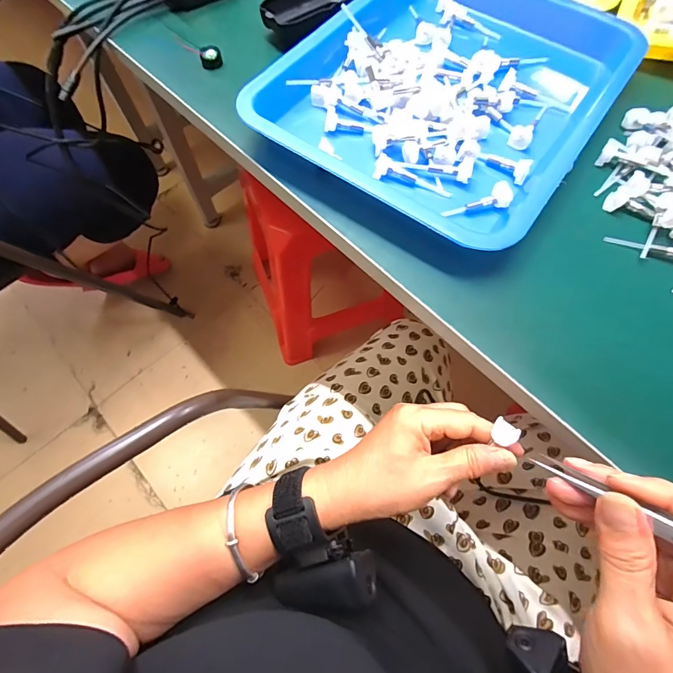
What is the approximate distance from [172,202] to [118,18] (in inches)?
38.80

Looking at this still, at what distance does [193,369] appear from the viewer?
1.064m

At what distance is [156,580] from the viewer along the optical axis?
249 mm

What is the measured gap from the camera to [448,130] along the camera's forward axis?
33.2cm

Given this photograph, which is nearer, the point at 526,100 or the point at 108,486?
the point at 526,100

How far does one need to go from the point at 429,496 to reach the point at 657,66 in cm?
51.0

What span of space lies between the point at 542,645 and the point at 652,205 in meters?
0.334

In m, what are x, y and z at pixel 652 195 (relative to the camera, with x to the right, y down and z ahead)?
(0.258, -0.115, 0.309)

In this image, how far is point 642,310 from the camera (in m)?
0.284

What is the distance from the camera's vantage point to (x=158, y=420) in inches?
14.91

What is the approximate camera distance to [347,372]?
50.9 cm

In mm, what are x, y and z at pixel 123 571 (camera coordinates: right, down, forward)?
(-140, 155, 248)

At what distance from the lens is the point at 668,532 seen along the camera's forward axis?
171 millimetres

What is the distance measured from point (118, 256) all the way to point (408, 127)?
3.409 feet

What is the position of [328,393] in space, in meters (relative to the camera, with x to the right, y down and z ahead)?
(-0.011, 0.074, 0.492)

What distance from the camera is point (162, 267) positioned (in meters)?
1.162

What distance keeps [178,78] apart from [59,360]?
3.384 ft

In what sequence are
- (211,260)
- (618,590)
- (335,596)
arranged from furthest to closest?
(211,260)
(335,596)
(618,590)

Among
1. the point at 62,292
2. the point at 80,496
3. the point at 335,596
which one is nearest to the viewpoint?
the point at 335,596

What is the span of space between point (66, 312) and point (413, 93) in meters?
1.182

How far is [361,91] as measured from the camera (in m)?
0.352

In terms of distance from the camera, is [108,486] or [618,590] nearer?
[618,590]

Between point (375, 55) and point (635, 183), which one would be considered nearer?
point (635, 183)
